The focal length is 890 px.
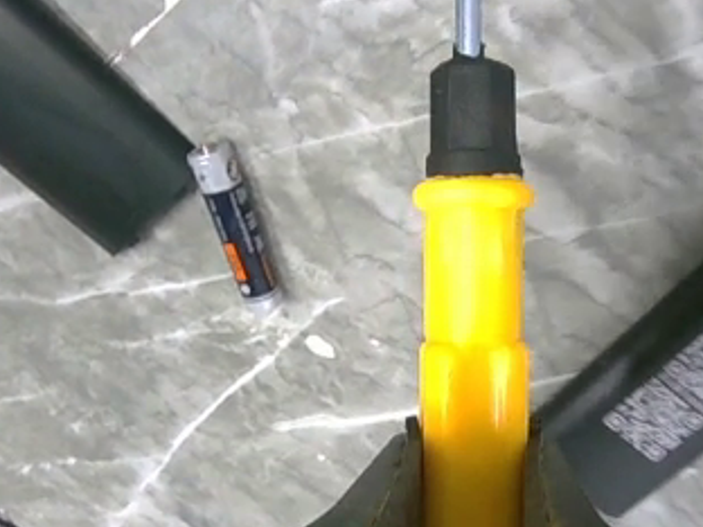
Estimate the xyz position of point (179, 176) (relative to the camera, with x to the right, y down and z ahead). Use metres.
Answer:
(-0.040, -0.020, 0.226)

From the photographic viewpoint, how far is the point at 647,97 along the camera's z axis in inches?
7.58

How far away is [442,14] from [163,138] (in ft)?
0.24

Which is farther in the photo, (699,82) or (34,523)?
(34,523)

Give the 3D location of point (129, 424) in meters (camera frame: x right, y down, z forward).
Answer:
(-0.065, 0.048, 0.273)

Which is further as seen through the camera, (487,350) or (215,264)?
(215,264)

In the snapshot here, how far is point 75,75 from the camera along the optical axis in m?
0.22

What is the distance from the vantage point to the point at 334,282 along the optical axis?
0.23m

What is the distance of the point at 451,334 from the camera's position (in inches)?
5.31

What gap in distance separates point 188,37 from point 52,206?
0.189 ft

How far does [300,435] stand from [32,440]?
8.6 cm

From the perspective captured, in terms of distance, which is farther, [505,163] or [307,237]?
[307,237]

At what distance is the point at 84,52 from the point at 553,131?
109 mm

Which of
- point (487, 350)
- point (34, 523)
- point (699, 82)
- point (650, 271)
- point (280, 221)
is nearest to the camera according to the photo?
point (487, 350)

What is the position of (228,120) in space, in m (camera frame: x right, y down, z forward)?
(-0.028, -0.033, 0.221)

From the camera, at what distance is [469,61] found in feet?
0.46

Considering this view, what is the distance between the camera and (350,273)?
0.23m

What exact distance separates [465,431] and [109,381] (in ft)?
0.53

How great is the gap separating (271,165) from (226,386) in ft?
0.23

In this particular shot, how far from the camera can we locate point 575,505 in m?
0.10

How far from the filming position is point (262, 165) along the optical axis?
224 mm

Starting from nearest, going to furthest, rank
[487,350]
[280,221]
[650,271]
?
[487,350] < [650,271] < [280,221]

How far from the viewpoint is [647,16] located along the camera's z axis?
0.19m
